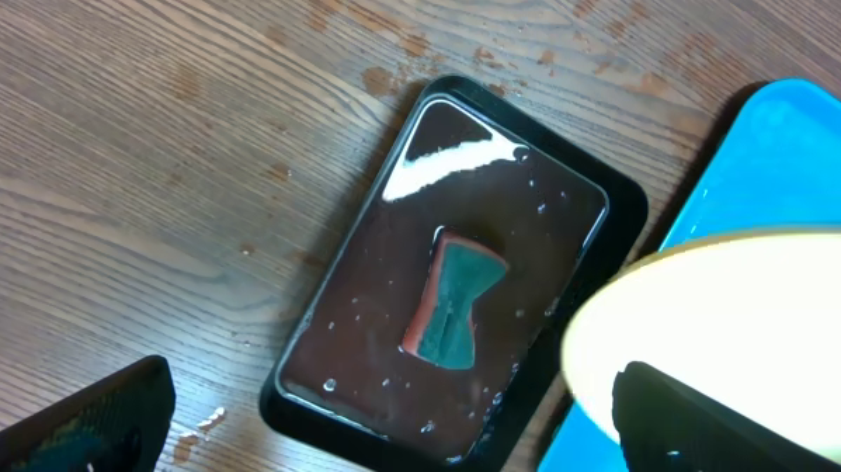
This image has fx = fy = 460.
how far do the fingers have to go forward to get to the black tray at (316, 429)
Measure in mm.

Approximately 165 mm.

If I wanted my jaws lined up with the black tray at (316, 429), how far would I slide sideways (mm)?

58 mm to the left.

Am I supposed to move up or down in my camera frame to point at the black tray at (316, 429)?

Down.

